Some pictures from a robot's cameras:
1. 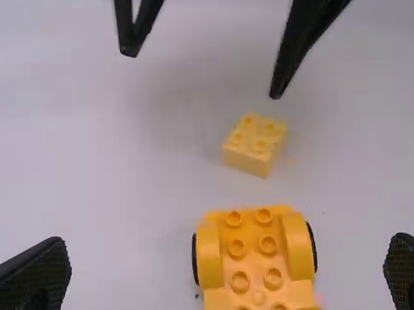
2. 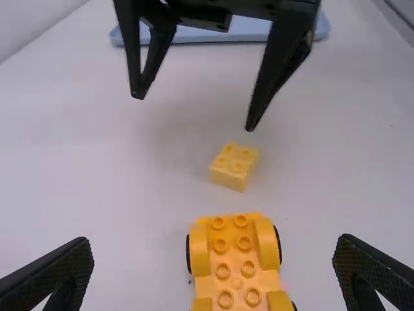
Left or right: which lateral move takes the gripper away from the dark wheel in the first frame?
left
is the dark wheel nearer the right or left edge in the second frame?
right
